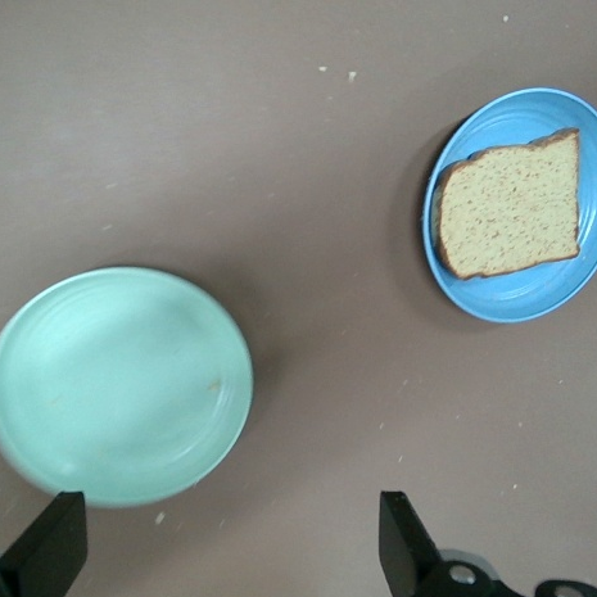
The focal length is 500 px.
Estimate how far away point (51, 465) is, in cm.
40.1
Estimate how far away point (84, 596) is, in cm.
45.5
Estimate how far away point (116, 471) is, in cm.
42.2
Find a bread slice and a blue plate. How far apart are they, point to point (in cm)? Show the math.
Bread slice: at (506, 202), depth ~ 42.9 cm
Blue plate: at (523, 116), depth ~ 42.4 cm
Difference across the image ~ 7.4 cm
Depth difference = 42.9 - 42.4 = 0.5 cm
Distance = sqrt(difference across the image**2 + depth difference**2) = sqrt(7.4**2 + 0.5**2) = 7.4 cm
